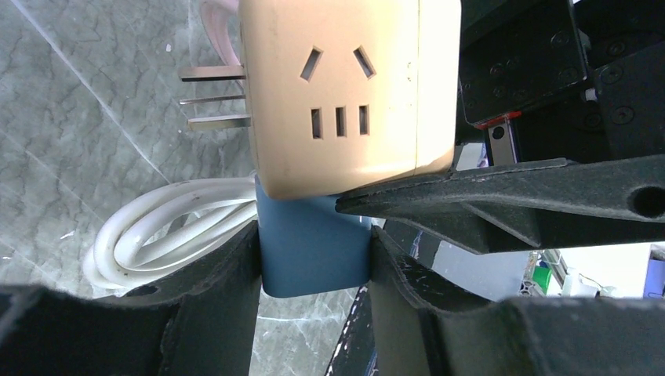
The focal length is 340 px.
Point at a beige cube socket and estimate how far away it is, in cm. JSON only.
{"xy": [350, 60], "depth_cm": 8.3}
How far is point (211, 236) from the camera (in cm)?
18.1
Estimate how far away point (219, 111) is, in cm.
22.2
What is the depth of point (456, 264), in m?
0.473
